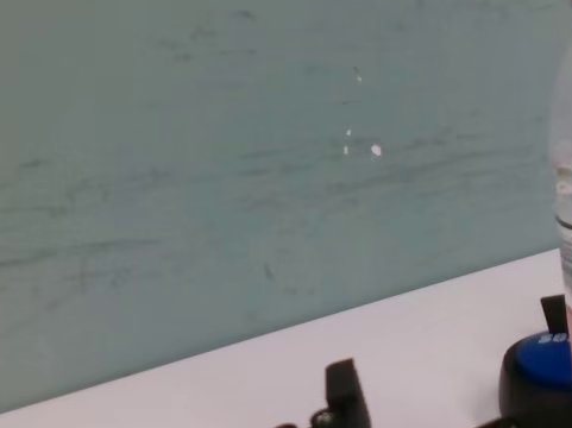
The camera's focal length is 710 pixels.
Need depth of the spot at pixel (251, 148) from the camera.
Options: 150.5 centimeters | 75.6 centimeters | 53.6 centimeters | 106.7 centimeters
53.6 centimeters

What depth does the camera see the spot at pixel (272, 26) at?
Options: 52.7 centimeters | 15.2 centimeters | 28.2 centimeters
52.7 centimeters

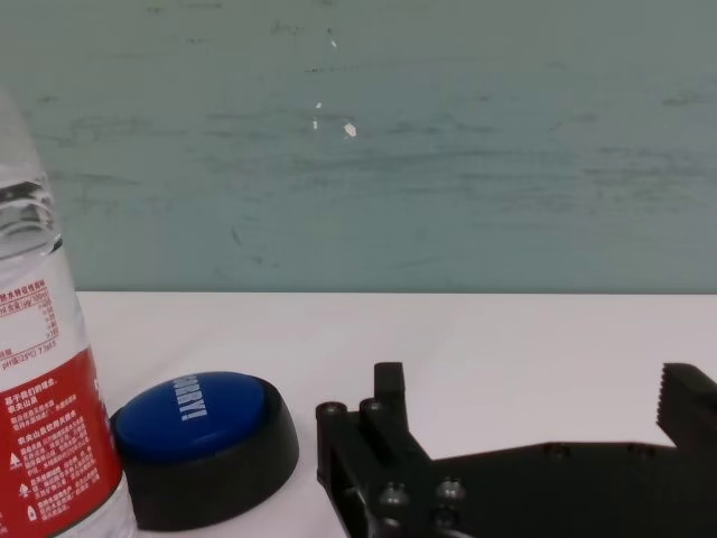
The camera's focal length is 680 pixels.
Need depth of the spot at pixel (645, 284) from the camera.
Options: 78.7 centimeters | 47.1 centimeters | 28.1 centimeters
47.1 centimeters

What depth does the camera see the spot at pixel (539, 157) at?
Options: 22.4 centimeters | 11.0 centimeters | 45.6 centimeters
45.6 centimeters

